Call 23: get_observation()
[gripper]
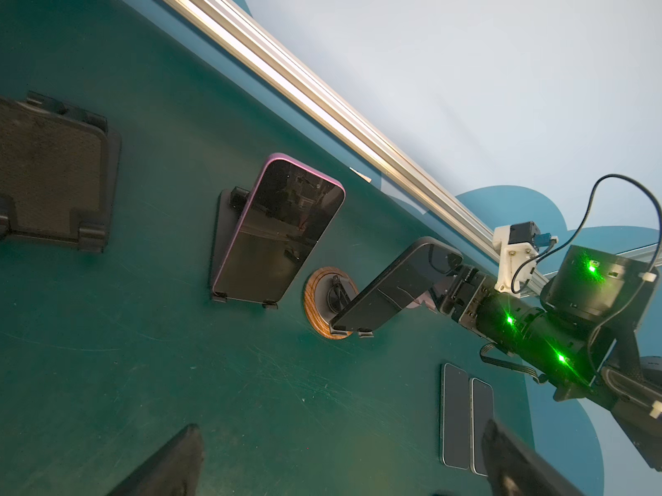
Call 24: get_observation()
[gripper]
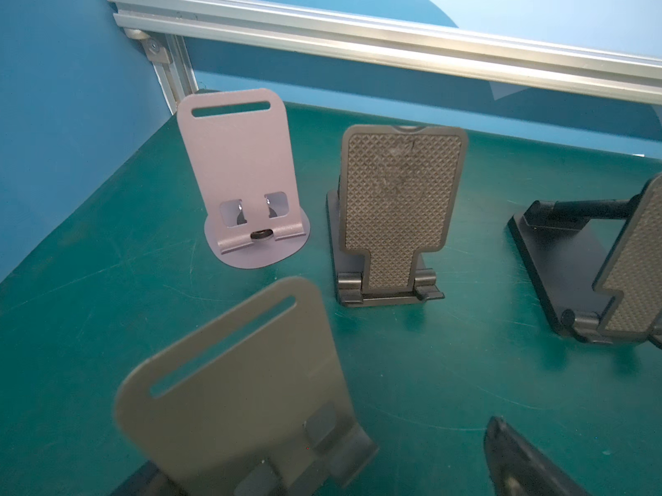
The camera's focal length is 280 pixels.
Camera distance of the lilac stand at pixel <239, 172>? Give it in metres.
0.17
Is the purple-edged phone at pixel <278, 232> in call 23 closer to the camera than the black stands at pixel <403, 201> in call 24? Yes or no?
No.
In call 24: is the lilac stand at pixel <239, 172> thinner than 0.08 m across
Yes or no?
Yes.
